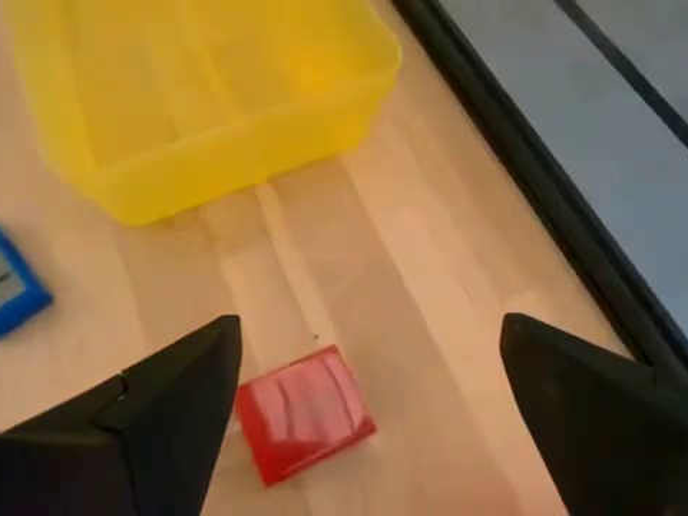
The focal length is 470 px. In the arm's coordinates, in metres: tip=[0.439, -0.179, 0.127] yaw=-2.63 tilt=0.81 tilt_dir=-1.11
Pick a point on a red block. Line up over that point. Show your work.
Red block: at (303, 413)
Spot straight below the gripper: (343, 405)
Error right in the picture: about -0.018 m
Error up in the picture: about -0.004 m
Picture right, in the arm's axes = (cos(yaw), sin(yaw)) = (cos(-2.63), sin(-2.63)) = (-0.872, -0.490)
Picture up, in the arm's axes = (-sin(yaw), cos(yaw)) = (0.490, -0.872)
Move = error right * picture right + error up * picture up = -0.018 * (-0.872, -0.490) + (-0.004) * (0.490, -0.872) = (0.014, 0.012) m
Goal = tip + move = (0.439, -0.179) + (0.014, 0.012) = (0.453, -0.167) m
Length of the move = sqrt(0.014^2 + 0.012^2) = 0.018 m
Already lined up (within 0.02 m)? 0.018 < 0.02, so yes
